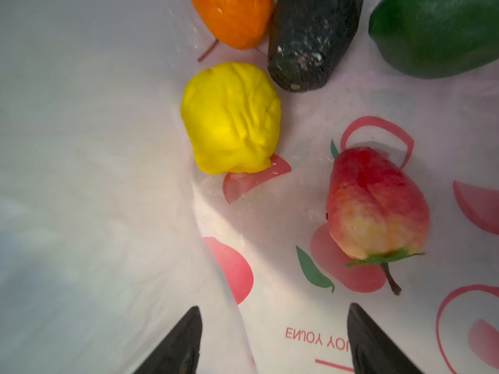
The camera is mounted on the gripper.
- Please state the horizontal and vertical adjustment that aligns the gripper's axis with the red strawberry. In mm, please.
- 62 mm to the right, then 28 mm up
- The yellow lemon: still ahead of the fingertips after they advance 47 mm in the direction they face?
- yes
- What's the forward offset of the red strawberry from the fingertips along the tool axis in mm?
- approximately 44 mm
